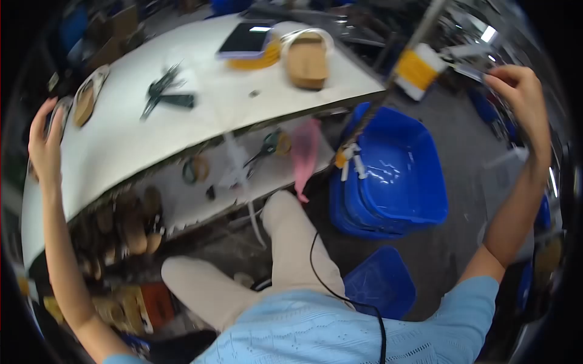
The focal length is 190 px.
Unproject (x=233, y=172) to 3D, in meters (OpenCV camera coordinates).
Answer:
(-0.196, -0.050, 0.629)

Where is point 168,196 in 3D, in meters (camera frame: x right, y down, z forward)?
(-0.443, 0.034, 0.584)

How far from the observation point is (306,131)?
27.72 inches

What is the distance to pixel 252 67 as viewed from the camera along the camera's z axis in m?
0.286

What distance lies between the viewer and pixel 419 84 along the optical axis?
245 millimetres

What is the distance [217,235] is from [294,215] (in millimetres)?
587

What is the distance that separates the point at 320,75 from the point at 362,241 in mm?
1046

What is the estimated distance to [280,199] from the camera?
594mm

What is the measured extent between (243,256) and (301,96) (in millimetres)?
913

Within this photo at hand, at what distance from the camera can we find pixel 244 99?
0.846 ft

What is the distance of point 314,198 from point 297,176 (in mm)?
369

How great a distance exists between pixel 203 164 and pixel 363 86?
57.8cm

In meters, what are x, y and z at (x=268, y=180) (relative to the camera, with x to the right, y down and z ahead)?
(-0.073, -0.025, 0.651)

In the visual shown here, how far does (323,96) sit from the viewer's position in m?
0.282

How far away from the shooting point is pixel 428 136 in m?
0.802

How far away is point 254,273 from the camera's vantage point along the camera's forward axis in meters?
0.970

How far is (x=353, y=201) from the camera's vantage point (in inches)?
28.40
